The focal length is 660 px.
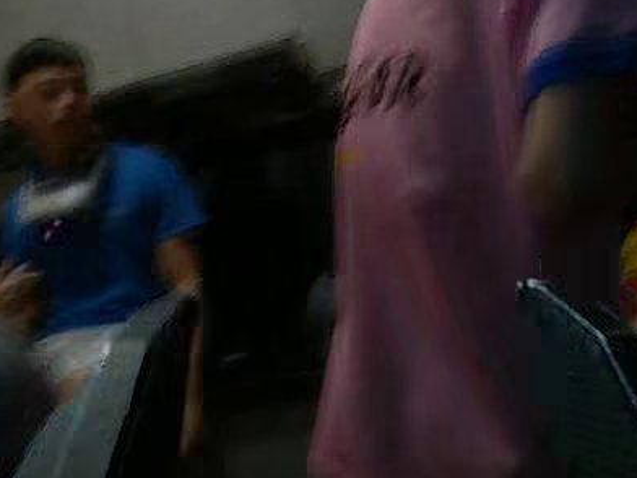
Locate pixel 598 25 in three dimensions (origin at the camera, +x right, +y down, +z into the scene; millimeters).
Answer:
(174, -133, 403)

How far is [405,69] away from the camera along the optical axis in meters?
0.554

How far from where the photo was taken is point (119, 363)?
0.086 meters

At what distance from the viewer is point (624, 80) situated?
0.408 meters

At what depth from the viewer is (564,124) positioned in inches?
16.33

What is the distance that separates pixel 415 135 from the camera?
52.8 centimetres

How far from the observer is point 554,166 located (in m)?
0.421

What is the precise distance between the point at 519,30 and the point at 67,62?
1053mm

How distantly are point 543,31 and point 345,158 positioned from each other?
25.0 centimetres

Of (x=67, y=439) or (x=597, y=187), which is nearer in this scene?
(x=67, y=439)

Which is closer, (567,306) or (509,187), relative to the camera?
(567,306)

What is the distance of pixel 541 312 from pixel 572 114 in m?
0.339

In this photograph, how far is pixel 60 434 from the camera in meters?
0.075

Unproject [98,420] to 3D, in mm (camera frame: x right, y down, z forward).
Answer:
(-26, 21, 77)

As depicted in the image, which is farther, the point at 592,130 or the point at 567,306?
the point at 592,130

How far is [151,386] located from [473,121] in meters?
0.450

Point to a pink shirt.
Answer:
[486,238]

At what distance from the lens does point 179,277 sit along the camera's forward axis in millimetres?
1303
